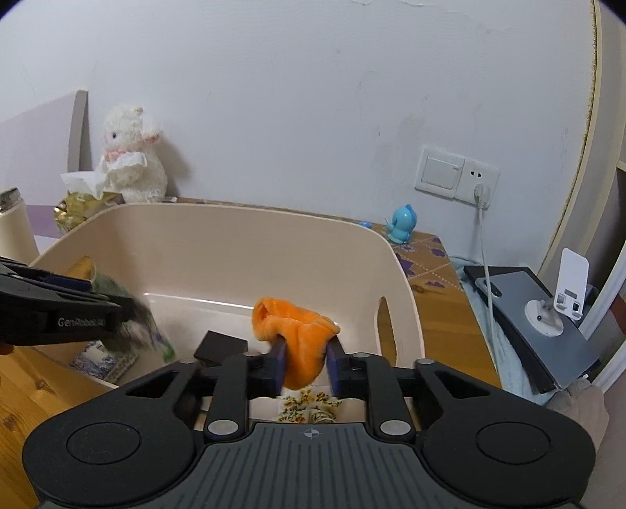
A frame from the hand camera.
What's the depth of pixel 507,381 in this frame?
35.8 centimetres
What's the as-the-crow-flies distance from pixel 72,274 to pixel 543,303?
72.9 centimetres
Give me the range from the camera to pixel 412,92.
43.6 centimetres
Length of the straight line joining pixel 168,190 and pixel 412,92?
55.8 centimetres
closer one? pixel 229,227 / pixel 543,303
pixel 229,227
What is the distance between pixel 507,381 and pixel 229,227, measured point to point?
44.8 centimetres
